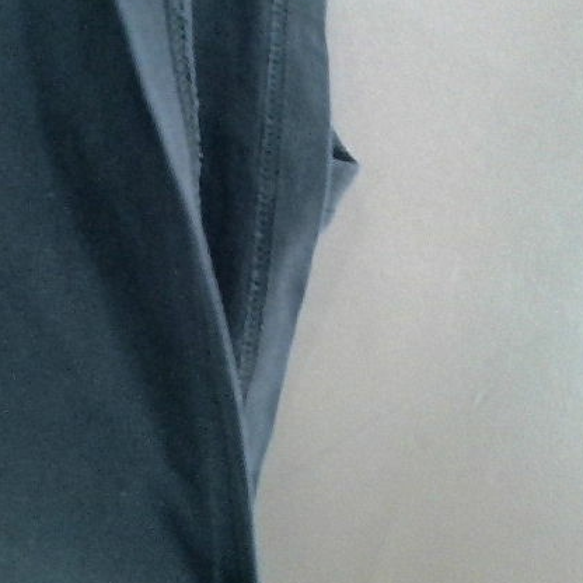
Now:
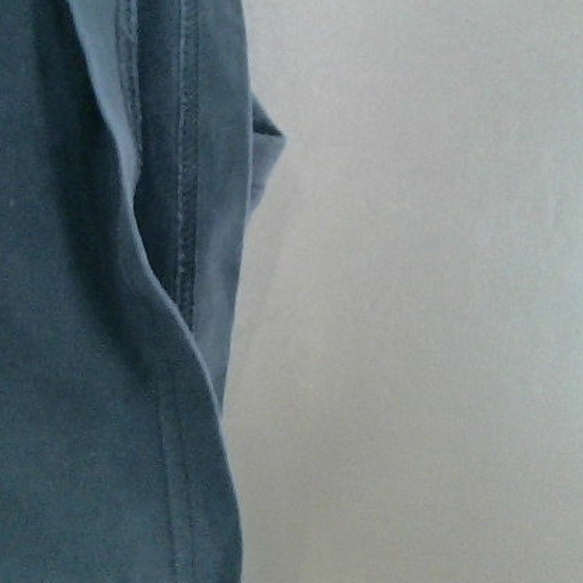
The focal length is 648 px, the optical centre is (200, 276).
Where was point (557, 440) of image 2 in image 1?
out of view
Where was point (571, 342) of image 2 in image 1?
out of view
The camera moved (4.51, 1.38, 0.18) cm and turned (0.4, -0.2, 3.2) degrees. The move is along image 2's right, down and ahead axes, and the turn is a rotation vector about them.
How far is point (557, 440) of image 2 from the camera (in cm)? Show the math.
In image 1: out of view, so can't triangulate
Depth by eye ≈ 26.0 cm
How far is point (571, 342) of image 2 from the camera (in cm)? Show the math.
In image 1: out of view, so can't triangulate
Depth by eye ≈ 26.2 cm
